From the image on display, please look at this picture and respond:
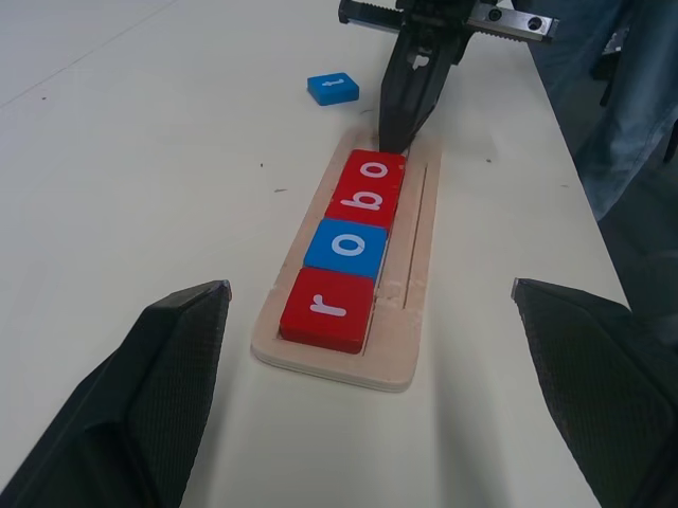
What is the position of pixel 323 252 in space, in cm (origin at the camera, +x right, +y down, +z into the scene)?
(-0.7, -0.2, 17.8)

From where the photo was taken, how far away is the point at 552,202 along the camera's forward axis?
0.228 metres

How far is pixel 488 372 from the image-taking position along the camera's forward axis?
0.155 m

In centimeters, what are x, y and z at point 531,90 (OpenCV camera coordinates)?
(15.1, -13.2, 32.7)

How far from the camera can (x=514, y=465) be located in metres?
0.132

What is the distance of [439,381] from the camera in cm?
15.2

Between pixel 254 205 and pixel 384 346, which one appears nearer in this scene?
pixel 384 346

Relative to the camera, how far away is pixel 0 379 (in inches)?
6.00

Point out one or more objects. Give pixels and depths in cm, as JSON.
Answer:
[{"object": "wooden tray", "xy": [413, 277], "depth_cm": 18.0}]

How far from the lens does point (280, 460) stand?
0.132m

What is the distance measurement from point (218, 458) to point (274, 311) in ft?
0.185

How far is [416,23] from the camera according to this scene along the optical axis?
227 millimetres

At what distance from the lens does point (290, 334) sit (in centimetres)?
15.3

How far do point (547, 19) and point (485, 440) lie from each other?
195mm

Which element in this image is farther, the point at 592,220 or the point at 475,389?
the point at 592,220

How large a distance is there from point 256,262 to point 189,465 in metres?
0.122

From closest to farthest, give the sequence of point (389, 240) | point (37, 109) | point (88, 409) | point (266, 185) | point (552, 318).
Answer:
point (88, 409) < point (552, 318) < point (389, 240) < point (266, 185) < point (37, 109)

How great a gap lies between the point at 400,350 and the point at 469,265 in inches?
2.45
